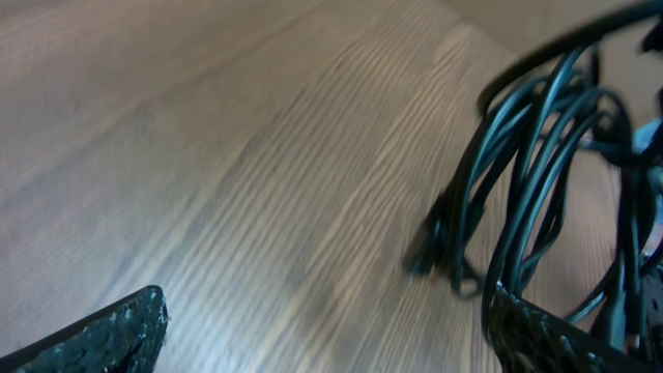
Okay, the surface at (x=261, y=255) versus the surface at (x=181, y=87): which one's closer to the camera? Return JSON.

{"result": "surface at (x=261, y=255)"}

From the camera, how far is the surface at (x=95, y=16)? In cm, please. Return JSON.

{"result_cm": 36.1}

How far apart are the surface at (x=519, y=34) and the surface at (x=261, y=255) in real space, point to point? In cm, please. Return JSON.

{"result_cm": 74.4}

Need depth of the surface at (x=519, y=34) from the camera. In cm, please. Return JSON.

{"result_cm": 72.2}

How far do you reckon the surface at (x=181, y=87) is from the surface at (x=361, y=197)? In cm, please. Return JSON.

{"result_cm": 22.2}

